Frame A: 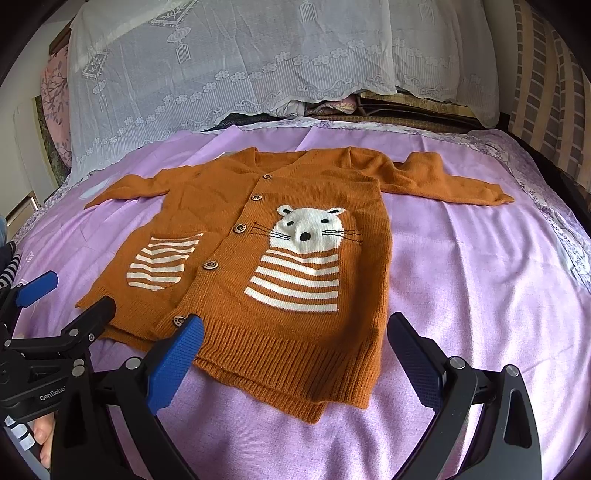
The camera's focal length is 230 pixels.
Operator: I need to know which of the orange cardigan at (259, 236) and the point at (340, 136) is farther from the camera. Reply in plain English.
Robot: That's the point at (340, 136).
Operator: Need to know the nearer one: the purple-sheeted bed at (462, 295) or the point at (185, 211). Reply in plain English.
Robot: The purple-sheeted bed at (462, 295) is closest.
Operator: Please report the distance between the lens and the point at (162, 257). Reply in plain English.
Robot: About 201 mm.
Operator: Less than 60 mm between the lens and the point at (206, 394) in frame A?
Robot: no
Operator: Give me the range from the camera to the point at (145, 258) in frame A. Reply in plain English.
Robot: 206 mm from the camera.
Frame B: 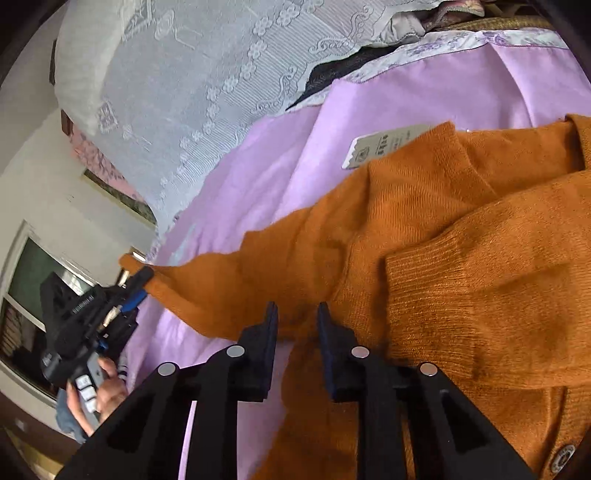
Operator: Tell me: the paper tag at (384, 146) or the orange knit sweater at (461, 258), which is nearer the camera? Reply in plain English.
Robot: The orange knit sweater is the nearer one.
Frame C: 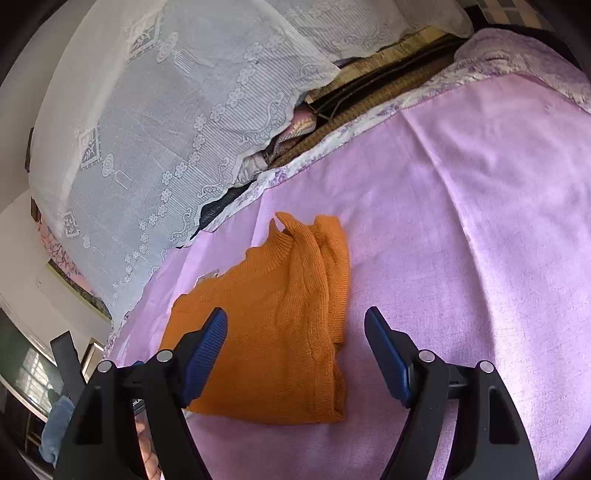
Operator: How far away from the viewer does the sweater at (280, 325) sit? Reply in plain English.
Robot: 162 mm.
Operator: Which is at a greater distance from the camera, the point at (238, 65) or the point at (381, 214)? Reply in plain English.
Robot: I'd go with the point at (238, 65).
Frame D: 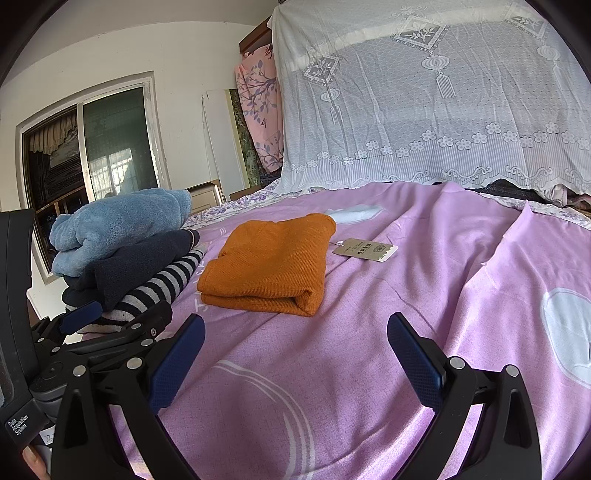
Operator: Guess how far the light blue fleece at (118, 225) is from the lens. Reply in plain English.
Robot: About 231 mm.
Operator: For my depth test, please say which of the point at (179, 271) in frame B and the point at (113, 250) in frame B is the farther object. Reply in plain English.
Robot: The point at (113, 250) in frame B is further.
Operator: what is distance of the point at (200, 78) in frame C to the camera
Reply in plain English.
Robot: About 397 mm.
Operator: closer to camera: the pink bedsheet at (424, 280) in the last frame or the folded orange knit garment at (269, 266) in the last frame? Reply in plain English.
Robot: The pink bedsheet is closest.
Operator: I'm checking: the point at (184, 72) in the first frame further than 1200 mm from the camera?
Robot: no
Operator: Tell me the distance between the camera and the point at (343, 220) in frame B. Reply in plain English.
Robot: Maybe 162 mm.
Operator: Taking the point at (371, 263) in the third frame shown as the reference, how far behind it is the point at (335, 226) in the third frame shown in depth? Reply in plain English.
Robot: by 33 mm
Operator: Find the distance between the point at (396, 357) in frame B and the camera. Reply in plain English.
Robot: Depth: 87 mm.
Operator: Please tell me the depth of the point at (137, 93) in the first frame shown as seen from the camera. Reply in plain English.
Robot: The camera is 560 mm from the point at (137, 93) in the first frame shown.
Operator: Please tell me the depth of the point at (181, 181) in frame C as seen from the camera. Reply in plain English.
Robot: That's 606 mm.
